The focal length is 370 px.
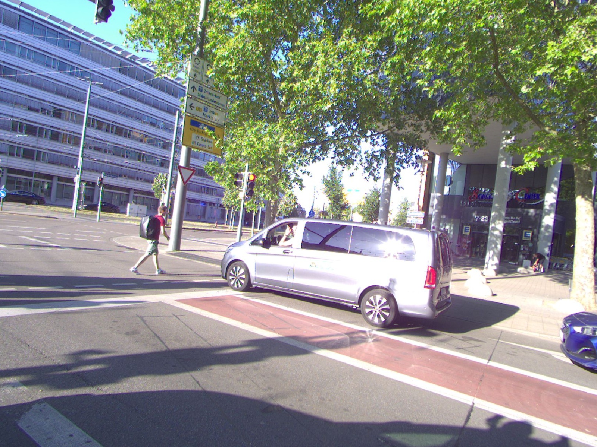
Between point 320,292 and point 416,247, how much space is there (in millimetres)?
2110

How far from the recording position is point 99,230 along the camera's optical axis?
21554mm

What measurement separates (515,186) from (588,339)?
35.3 metres

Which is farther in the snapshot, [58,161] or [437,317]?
[58,161]

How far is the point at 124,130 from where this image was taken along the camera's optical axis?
63.0m

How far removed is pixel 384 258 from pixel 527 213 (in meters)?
30.0

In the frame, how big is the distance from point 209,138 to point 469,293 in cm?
1174

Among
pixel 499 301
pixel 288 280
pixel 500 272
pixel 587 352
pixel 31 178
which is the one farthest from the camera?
pixel 31 178

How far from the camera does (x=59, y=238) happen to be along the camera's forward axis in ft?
49.4

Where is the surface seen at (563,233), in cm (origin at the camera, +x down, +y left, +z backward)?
(91, -2424, -3315)

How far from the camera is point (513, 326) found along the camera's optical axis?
810 cm

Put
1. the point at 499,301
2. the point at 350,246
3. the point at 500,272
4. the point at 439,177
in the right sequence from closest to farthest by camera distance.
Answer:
the point at 350,246
the point at 499,301
the point at 500,272
the point at 439,177

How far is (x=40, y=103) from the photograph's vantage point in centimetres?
5329

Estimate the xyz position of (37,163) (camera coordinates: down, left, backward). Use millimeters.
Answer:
(-8265, 37221, -53454)

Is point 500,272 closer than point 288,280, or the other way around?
point 288,280

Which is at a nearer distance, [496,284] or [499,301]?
[499,301]

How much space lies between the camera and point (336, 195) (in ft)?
122

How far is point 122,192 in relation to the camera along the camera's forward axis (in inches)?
2547

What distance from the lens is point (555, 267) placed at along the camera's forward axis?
30.5 meters

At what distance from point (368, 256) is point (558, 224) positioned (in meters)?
33.3

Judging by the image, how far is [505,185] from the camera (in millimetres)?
22891

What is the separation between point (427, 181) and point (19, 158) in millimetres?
54140

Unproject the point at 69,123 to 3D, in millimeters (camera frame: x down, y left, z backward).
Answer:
(-14427, 34327, -56271)
